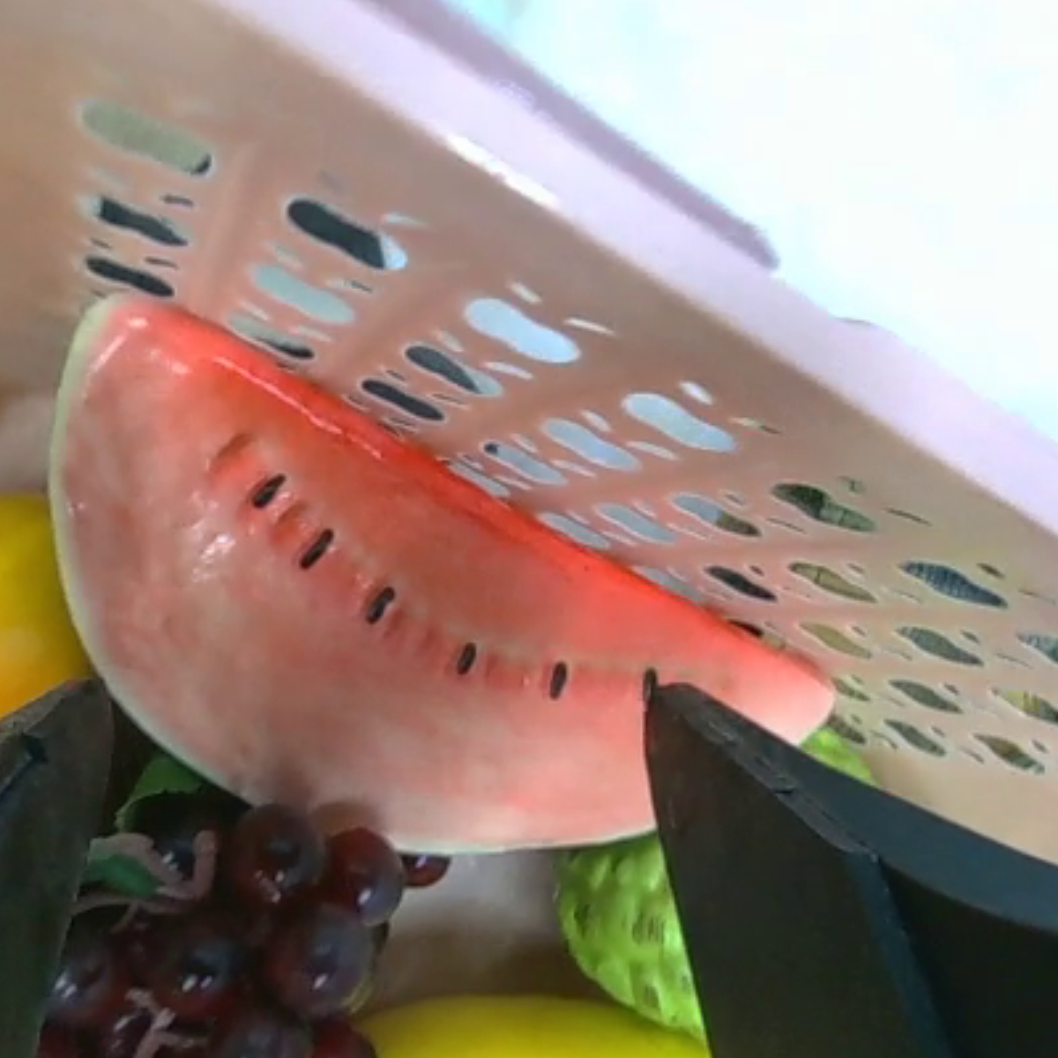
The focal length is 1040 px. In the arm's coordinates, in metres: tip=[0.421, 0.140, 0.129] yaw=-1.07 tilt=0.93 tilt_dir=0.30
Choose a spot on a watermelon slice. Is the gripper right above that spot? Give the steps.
Watermelon slice: pixel (337, 628)
Where the gripper would land: (335, 673)
Gap right in the picture ~ 0.001 m
Gap up in the picture ~ 0.008 m
Picture right, in the arm's axes = (cos(yaw), sin(yaw)) = (cos(-1.07), sin(-1.07)) = (0.480, -0.877)
Picture up, in the arm's axes = (-sin(yaw), cos(yaw)) = (0.877, 0.480)
Move = gap right * picture right + gap up * picture up = 0.001 * (0.480, -0.877) + 0.008 * (0.877, 0.480) = (0.007, 0.003) m
New position = tip + move = (0.421, 0.140) + (0.007, 0.003) = (0.428, 0.143) m
Length of the move = sqrt(0.007**2 + 0.003**2) = 0.008 m
Lined up (within 0.02 m)? 0.008 < 0.02, so yes
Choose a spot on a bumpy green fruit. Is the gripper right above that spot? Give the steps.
Bumpy green fruit: pixel (620, 919)
Where the gripper would land: (335, 673)
Gap right in the picture ~ 0.066 m
Gap up in the picture ~ -0.054 m
Picture right, in the arm's axes = (cos(yaw), sin(yaw)) = (cos(-1.07), sin(-1.07)) = (0.480, -0.877)
Picture up, in the arm's axes = (-sin(yaw), cos(yaw)) = (0.877, 0.480)
Move = gap right * picture right + gap up * picture up = 0.066 * (0.480, -0.877) + (-0.054) * (0.877, 0.480) = (-0.016, -0.084) m
New position = tip + move = (0.421, 0.140) + (-0.016, -0.084) = (0.405, 0.056) m
Length of the move = sqrt((-0.016)**2 + (-0.084)**2) = 0.086 m
Lined up (within 0.02 m)? 0.086 >= 0.02, so no
